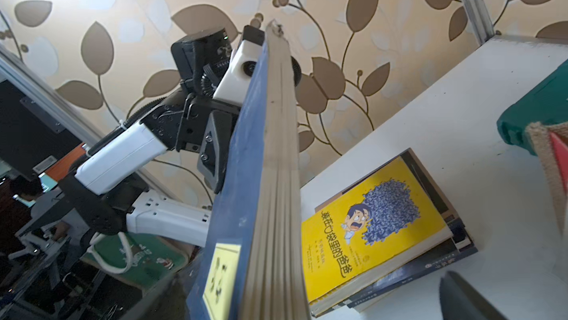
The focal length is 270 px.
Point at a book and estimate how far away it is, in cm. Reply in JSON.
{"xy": [381, 222], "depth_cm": 38.8}
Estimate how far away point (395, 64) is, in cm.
79.5
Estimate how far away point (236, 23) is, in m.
0.69
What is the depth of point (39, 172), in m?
0.75
